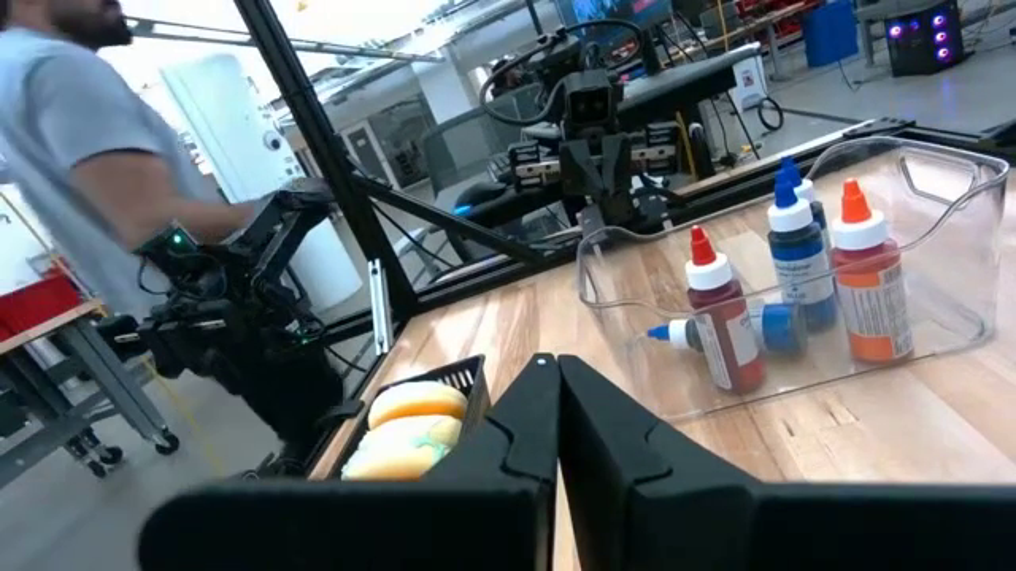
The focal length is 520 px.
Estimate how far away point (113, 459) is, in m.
2.97
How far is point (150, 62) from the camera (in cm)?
362.8
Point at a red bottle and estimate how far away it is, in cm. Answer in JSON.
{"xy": [732, 351], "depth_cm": 34.8}
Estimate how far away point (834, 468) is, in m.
0.28
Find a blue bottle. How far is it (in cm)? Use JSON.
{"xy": [796, 245], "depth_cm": 36.8}
